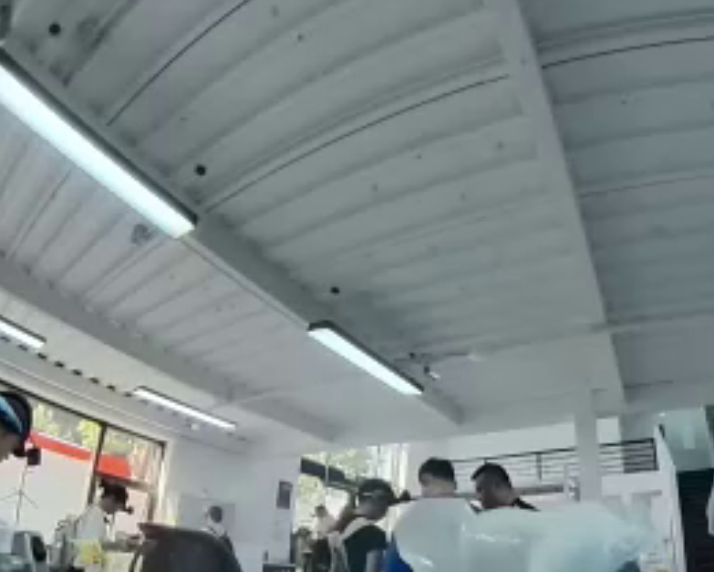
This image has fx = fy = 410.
**Question:** Camera-to-spot at pixel (499,198) range?
**Answer:** 7.1 ft

**Question:** Estimate how far the spot at pixel (499,198) lies from the spot at pixel (510,269) in the physical scene.
**Answer:** 1.9 ft

**Question:** Camera distance of the spot at pixel (510,269)?
**Answer:** 8.4 ft

**Question:** What's the depth of the spot at pixel (378,431) in this frame?
**Answer:** 15.9 ft

**Question:** What distance separates the spot at pixel (460,327) from the camera?
**Answer:** 10.4 ft

**Question:** In terms of distance to the camera, which is greater: the spot at pixel (255,250) or the spot at pixel (499,362)?
**Answer:** the spot at pixel (499,362)

**Question:** Camera distance of the spot at pixel (532,368)?
**Answer:** 11.4 ft

**Question:** Give an estimate of the distance between the spot at pixel (499,362) and the spot at pixel (532,368).
**Answer:** 1.1 ft

